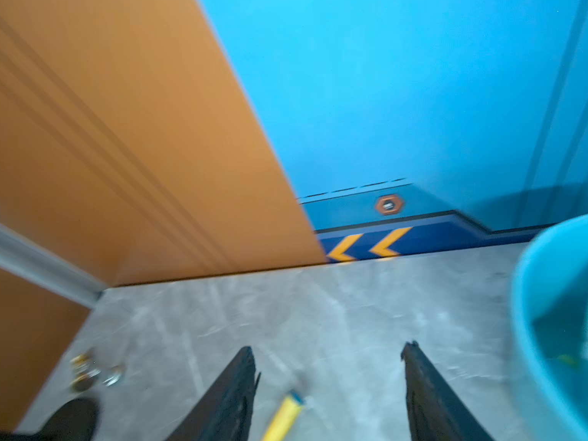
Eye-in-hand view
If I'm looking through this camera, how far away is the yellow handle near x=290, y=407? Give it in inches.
~12.9 inches
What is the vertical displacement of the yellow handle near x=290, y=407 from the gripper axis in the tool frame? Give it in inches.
down by 10.4 inches
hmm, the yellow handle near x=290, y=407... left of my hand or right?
left
